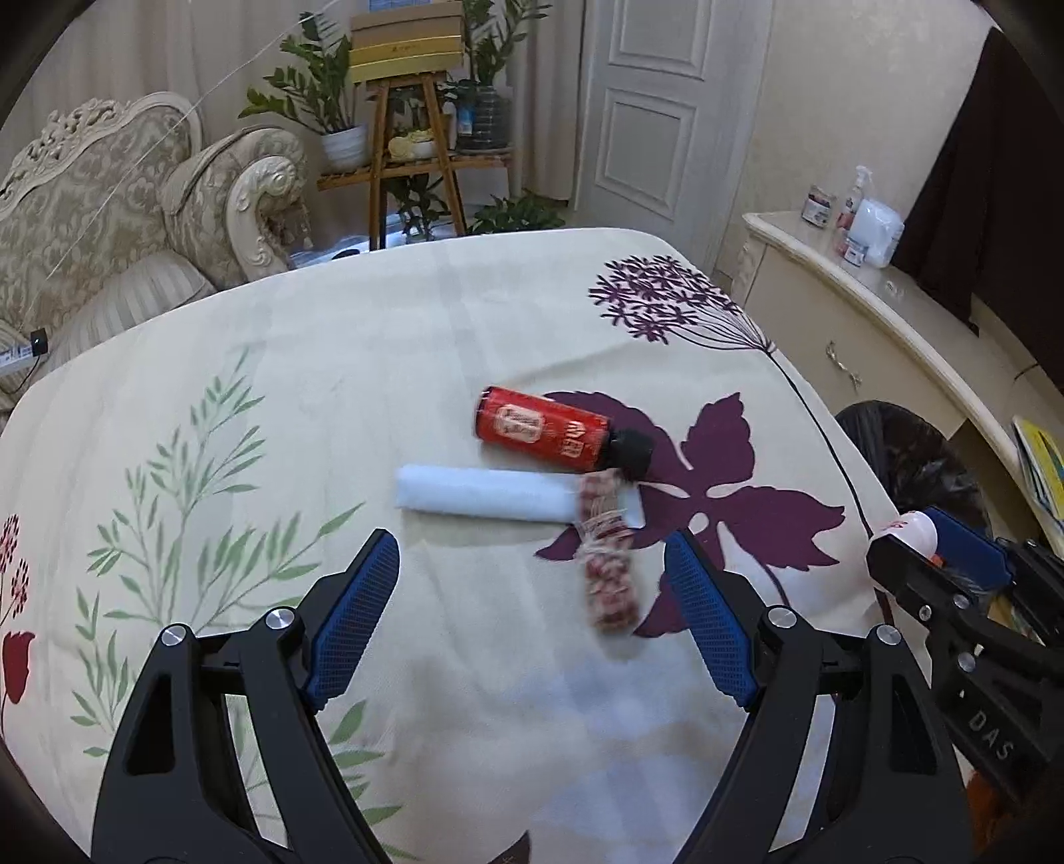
In reality, the larger of the black cap seen at <630, 448> and the red bottle is the red bottle.
The red bottle seen at <559, 433> is offset from the black cap seen at <630, 448>, in the camera's directions, by 3 cm left, 1 cm up and 0 cm forward.
